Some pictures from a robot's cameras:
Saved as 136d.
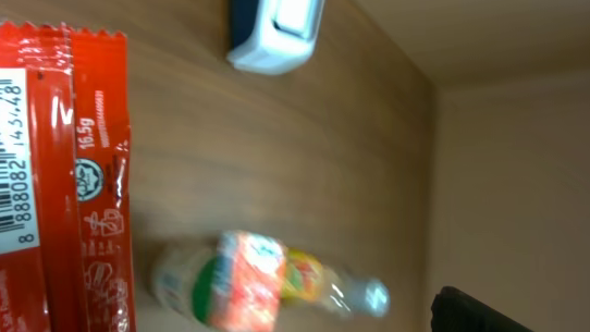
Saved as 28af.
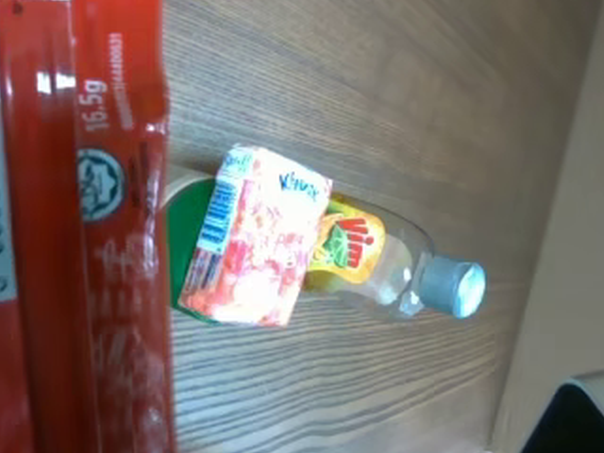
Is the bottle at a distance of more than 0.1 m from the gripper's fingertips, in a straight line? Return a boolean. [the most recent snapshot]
true

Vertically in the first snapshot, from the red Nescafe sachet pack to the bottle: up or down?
down

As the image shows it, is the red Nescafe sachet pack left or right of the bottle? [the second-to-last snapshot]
left

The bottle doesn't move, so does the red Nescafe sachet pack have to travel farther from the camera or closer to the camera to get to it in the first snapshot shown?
farther

